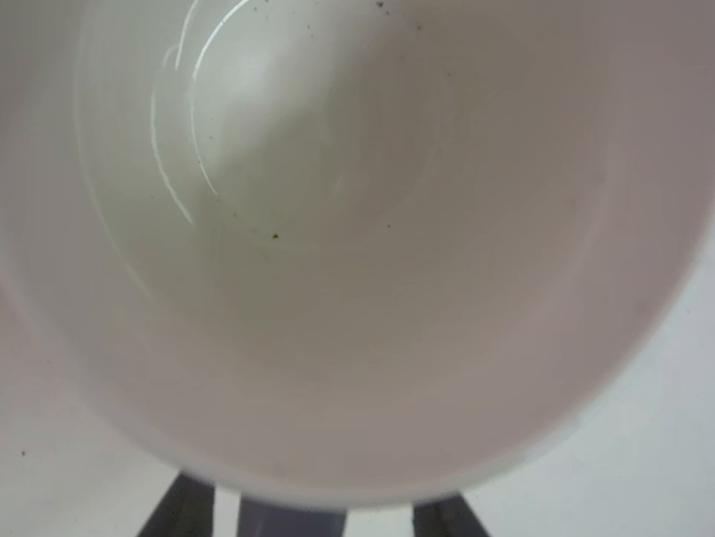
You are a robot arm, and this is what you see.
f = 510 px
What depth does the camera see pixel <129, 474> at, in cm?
about 15.2cm

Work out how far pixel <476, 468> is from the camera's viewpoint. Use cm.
about 6.6cm

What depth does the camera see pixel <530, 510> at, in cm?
about 17.5cm

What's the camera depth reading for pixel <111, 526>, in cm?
about 15.5cm

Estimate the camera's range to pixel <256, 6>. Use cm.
about 11.7cm

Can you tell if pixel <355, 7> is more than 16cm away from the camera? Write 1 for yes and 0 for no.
0

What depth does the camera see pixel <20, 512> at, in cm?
about 15.0cm

